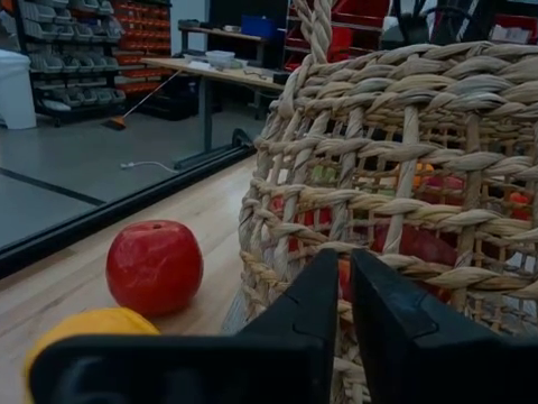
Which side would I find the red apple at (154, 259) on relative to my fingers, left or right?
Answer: left
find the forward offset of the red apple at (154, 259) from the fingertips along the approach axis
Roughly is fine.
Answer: 15 cm
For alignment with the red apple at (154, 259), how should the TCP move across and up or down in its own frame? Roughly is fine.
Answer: left: 14 cm, down: 8 cm
